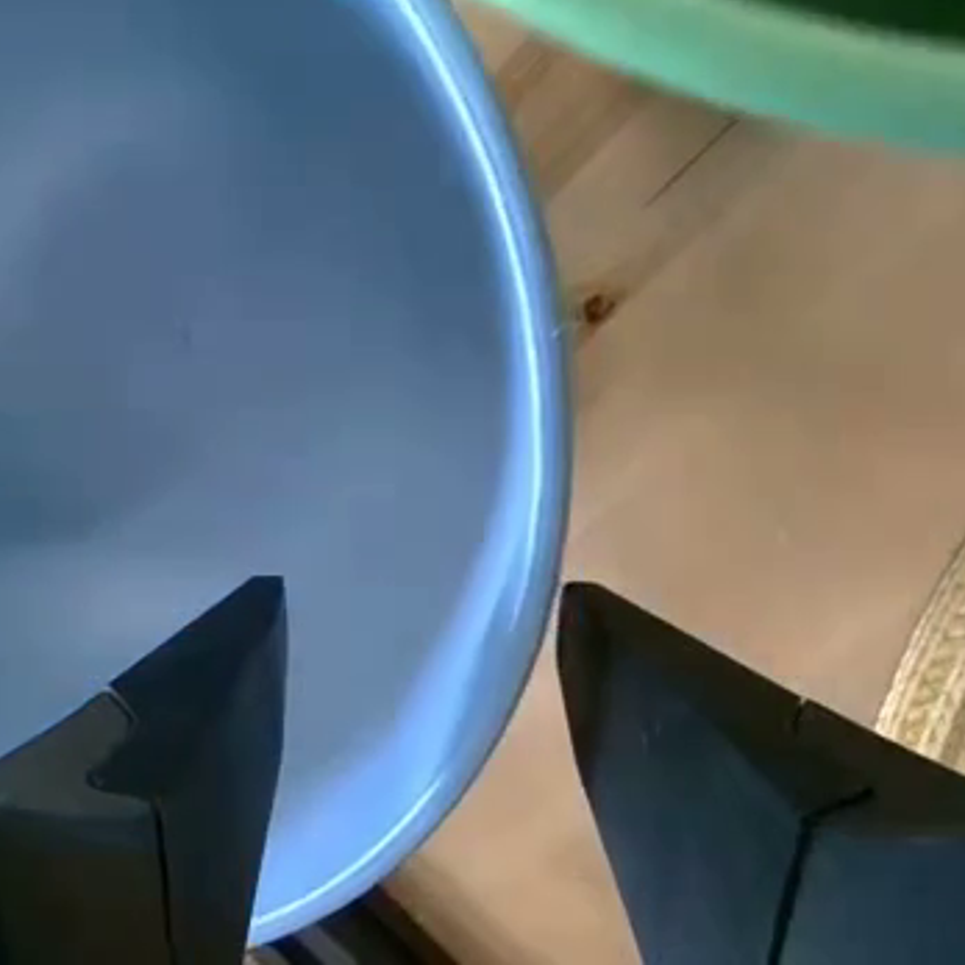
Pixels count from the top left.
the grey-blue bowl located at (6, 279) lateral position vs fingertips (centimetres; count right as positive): -8
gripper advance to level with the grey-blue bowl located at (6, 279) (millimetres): 76
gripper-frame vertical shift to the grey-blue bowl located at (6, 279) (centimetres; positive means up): 3
